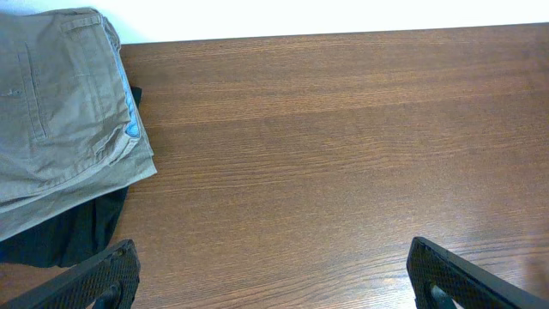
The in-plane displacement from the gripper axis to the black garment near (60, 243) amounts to 26.5 cm to the left and 17.5 cm down.
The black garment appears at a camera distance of 34.0 cm.
